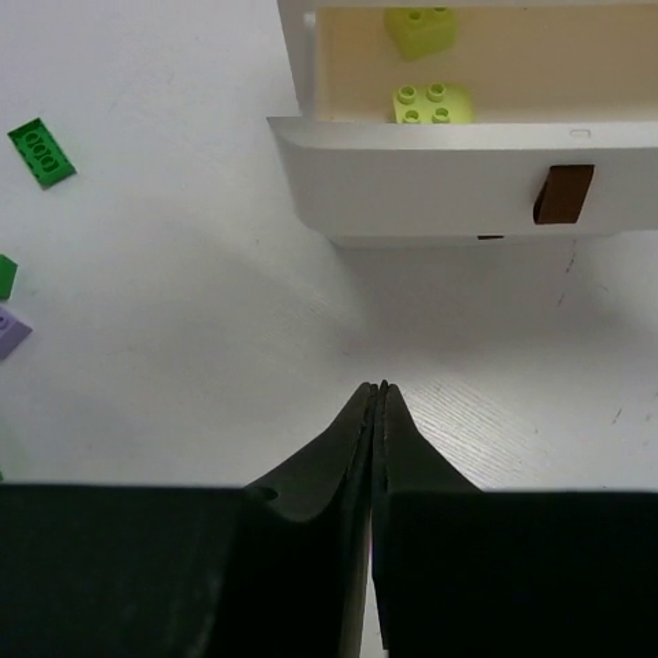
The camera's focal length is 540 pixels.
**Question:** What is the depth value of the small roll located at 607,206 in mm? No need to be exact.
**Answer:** No small roll in this image.

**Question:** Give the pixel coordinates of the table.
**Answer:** 621,413

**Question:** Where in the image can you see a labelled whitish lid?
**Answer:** Can't see any labelled whitish lid.

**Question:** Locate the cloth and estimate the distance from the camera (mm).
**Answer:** Cloth not found.

